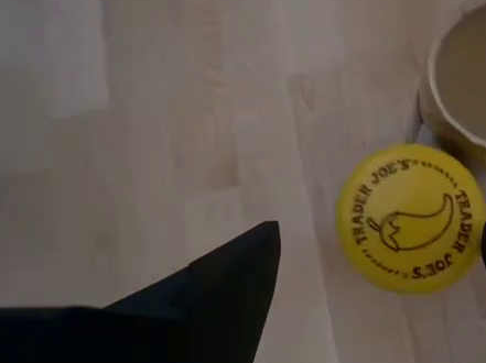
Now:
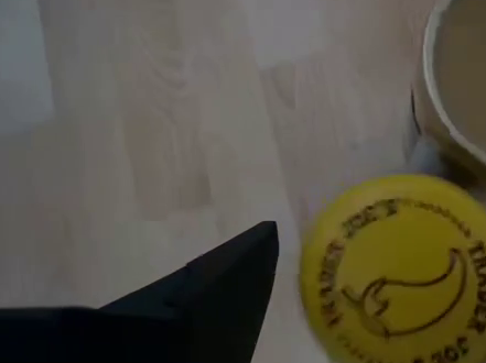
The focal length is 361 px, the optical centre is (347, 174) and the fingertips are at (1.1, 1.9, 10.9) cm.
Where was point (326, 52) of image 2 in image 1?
[343, 65]
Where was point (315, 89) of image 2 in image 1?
[333, 95]
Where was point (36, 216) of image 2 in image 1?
[87, 192]
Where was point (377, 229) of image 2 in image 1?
[395, 178]
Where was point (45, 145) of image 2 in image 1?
[99, 130]
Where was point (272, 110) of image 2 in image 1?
[296, 111]
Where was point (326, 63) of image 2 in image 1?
[343, 74]
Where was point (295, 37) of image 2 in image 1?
[319, 53]
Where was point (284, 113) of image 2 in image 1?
[306, 114]
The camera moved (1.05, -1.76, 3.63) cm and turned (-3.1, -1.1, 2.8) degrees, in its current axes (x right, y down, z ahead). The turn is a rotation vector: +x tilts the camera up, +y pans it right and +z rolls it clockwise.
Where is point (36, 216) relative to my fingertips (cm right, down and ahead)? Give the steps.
Match in image 1: (87, 192)
Lens distortion: small
With the camera's turn undone = (87, 192) rotated by (3.1, 1.1, -2.8) degrees = (99, 185)
Disparity in x = 99 - 36 = 63 px
Pixels from centre = 99 - 347 = -248 px
Depth = (focal length · move right - pixels from centre · move ahead) / disparity = (361 · 1.05 - (-248) · 3.63) / 63 = (379.05 - (-900.24)) / 63 = 1279.29 / 63 = 20.3 cm
Right of the camera ≈ -17.7 cm
Down from the camera ≈ 2.4 cm
From the fingertips = (right, down, depth) - fingertips = (-17.7, 2.4, 20.3) - (1.1, 1.9, 10.9) = (-18.8, 0.5, 9.4) cm
Between the fingers? no
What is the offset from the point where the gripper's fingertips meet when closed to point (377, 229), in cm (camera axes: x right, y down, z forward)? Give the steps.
Match in image 1: (395, 178)
Lens distortion: small
With the camera's turn undone = (395, 178) rotated by (3.1, 1.1, -2.8) degrees = (402, 156)
Disparity in y = 156 - 229 = -73 px
Pixels from centre = 156 - 174 = -18 px
Depth = (focal length · move down - pixels from centre · move ahead) / disparity = (361 · (-1.76) - (-18) · 3.63) / (-73) = (-635.36 - (-65.34)) / (-73) = -570.02 / (-73) = 7.8 cm
Right of the camera = (x - centre x) · depth / focal length = (377 - 347) · 7.8 / 361 = 0.6 cm
Down from the camera = (y - centre y) · depth / focal length = (229 - 174) · 7.8 / 361 = 1.2 cm
From the fingertips = (right, down, depth) - fingertips = (0.6, 1.2, 7.8) - (1.1, 1.9, 10.9) = (-0.5, -0.7, -3.1) cm
Between the fingers? maybe
